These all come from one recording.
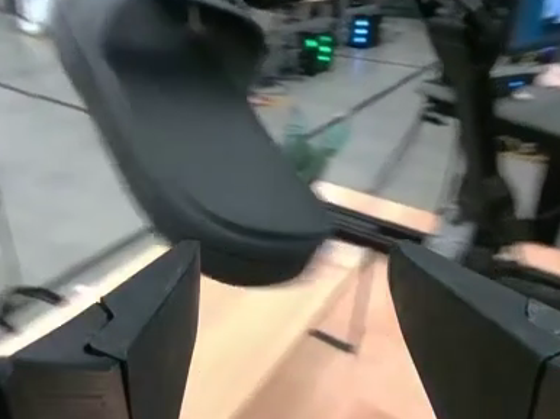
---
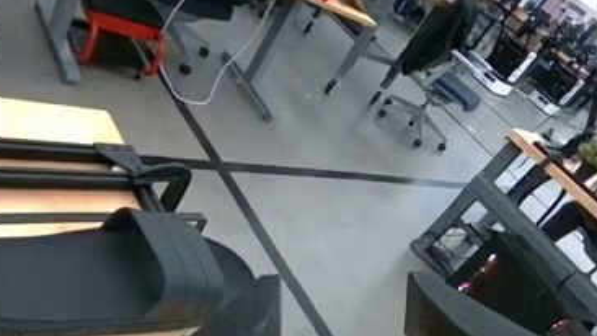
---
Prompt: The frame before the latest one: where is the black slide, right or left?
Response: Left

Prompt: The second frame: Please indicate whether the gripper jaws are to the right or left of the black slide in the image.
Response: Right

